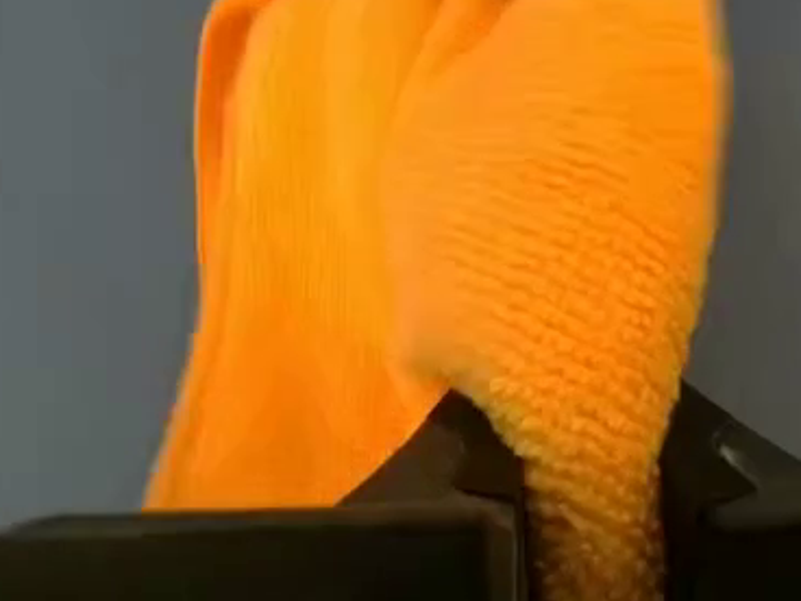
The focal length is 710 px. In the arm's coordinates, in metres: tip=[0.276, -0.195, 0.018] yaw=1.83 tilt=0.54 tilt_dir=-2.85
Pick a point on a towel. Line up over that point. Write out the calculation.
Towel: pixel (595, 416)
Going straight down, the gripper lands at: (552, 369)
Gap right in the image ≈ 0.001 m
Gap up in the image ≈ -0.007 m
Image right, in the arm's axes = (cos(yaw), sin(yaw)) = (cos(1.83), sin(1.83)) = (-0.256, 0.967)
Image up, in the arm's axes = (-sin(yaw), cos(yaw)) = (-0.967, -0.256)
Move = gap right * image right + gap up * image up = 0.001 * (-0.256, 0.967) + (-0.007) * (-0.967, -0.256) = (0.007, 0.003) m
Goal = tip + move = (0.276, -0.195) + (0.007, 0.003) = (0.283, -0.192) m
Length of the move = sqrt(0.007^2 + 0.003^2) = 0.008 m
Lined up before the move (within 0.02 m)? 0.008 < 0.02, so yes
